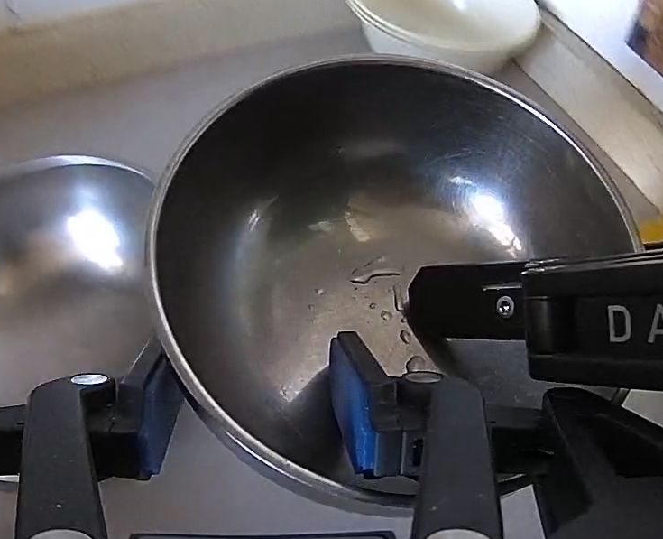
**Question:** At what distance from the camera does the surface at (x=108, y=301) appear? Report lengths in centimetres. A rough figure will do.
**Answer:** Somewhere near 25 cm.

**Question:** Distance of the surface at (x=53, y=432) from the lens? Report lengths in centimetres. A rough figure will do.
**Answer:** 8 cm from the camera.

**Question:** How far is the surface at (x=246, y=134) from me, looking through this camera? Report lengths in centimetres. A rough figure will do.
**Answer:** Estimated at 15 cm.

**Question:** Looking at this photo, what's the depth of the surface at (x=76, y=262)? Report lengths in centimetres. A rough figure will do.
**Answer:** I'd say 25 cm.

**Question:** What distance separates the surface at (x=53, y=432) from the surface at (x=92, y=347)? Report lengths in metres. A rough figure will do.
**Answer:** Straight line: 0.17 m.

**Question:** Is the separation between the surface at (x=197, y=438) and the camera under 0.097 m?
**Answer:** no

